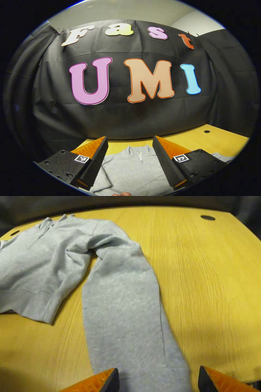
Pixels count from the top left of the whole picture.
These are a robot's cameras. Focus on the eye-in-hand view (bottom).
Q1. Please estimate how far the point at (x=35, y=240) lies from the long sleeve located at (x=132, y=329). (in m) Round it.
A1. Around 0.48 m.

Q2. Range to the point at (x=145, y=232)? (in m) Round it.
A2. Around 0.42 m.

Q3. How far is the long sleeve located at (x=132, y=329) from where the picture was taken? (in m) Round it.
A3. Around 0.21 m.

Q4. camera to the point at (x=35, y=240) distance pls
(in m) Round it.
A4. Around 0.47 m.

Q5. Where along the depth axis is the point at (x=217, y=243), counting from the camera? (in m) Round it.
A5. Around 0.37 m.

Q6. Work out how far the point at (x=184, y=269) is from the camera's viewpoint. (in m) Round it.
A6. Around 0.30 m.

Q7. Please tell me the depth of the point at (x=142, y=207) as seen from the camera. (in m) Round it.
A7. Around 0.62 m.

